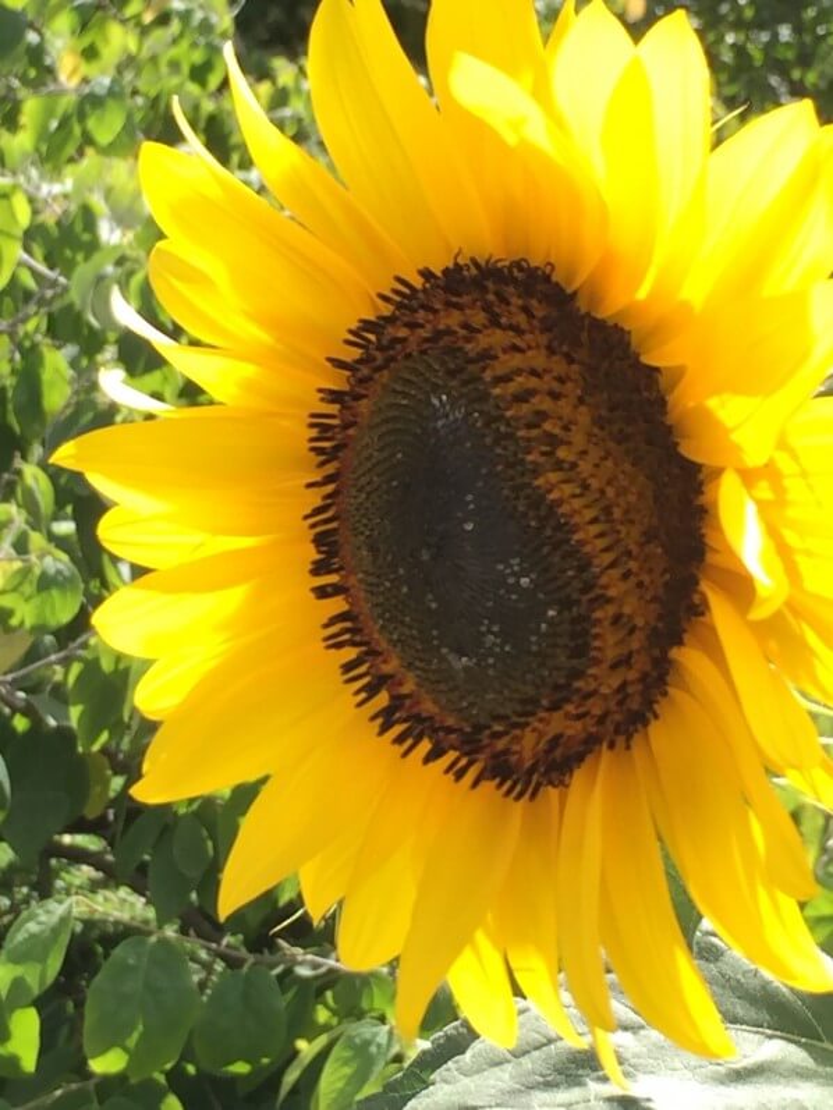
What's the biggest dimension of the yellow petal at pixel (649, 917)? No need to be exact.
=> 75 mm
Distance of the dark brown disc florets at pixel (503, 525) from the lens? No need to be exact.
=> 648 mm
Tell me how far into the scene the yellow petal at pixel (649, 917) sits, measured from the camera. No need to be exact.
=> 627 mm
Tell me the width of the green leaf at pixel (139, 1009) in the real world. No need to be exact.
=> 38 mm
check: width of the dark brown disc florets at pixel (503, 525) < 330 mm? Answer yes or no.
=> Yes
